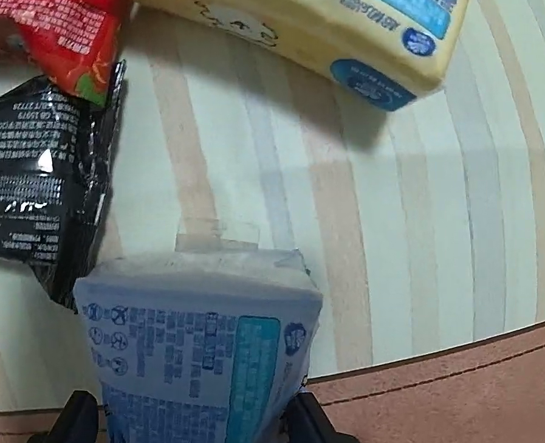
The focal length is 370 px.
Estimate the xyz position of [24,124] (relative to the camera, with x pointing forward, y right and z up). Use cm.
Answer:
(17.7, -13.5, 6.3)

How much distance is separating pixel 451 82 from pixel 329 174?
0.397ft

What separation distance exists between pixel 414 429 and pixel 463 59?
0.884 feet

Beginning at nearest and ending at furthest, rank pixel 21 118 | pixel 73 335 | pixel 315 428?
pixel 315 428 → pixel 21 118 → pixel 73 335

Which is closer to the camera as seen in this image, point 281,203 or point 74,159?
point 74,159

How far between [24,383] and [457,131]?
357 mm

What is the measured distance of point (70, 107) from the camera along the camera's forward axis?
18.8 cm

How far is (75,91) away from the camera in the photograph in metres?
0.179

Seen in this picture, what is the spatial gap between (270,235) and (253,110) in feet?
0.251

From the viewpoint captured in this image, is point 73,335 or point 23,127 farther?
point 73,335

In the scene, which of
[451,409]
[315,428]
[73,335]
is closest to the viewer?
[315,428]

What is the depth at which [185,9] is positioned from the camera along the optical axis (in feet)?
0.641

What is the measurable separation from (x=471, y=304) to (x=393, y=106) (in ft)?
0.468

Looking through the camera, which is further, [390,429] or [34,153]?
[390,429]

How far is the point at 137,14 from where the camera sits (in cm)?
21.5

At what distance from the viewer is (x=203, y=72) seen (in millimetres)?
221

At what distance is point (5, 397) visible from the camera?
207 mm

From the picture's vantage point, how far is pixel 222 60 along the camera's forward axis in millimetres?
221

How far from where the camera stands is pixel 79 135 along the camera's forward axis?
191mm

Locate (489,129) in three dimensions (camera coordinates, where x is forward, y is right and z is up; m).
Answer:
(0.238, 0.161, 0.074)

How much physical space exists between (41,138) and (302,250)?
166 millimetres

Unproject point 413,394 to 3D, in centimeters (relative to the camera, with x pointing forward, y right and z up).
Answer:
(23.3, 10.5, -11.4)

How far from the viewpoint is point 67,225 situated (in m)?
0.186
